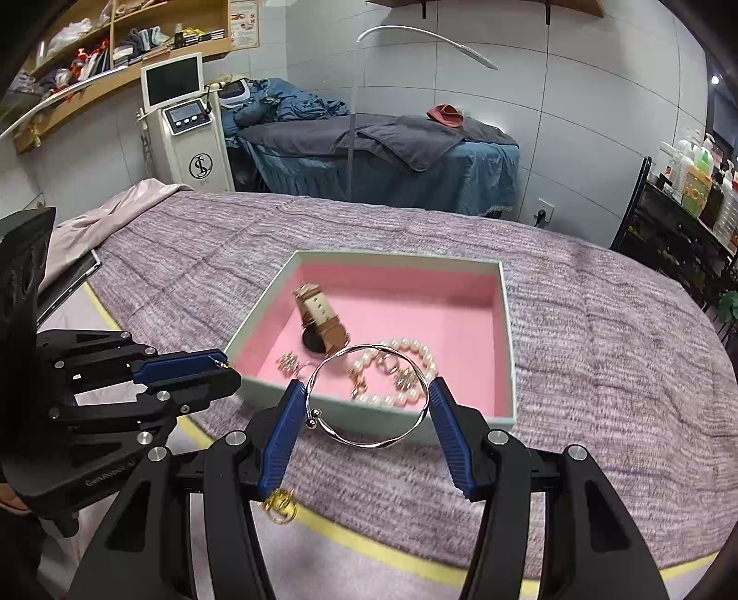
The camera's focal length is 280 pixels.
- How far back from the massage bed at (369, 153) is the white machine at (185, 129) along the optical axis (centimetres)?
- The camera's distance to the white machine at (185, 129) is greater than its distance to the massage bed at (369, 153) by 16.8 centimetres.
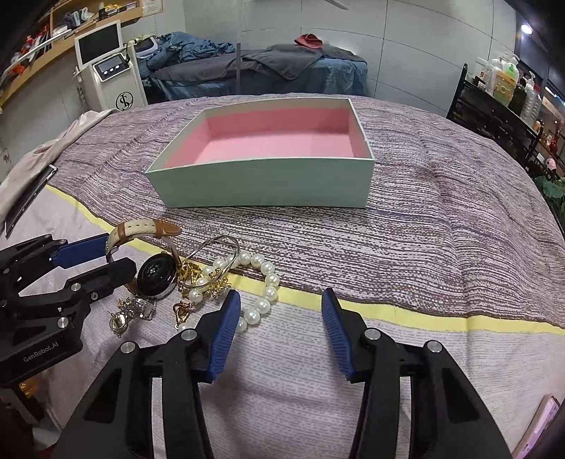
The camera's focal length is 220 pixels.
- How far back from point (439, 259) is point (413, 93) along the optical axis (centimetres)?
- The camera's distance to point (413, 93) is greater than its distance to point (439, 259) by 71.2 centimetres.
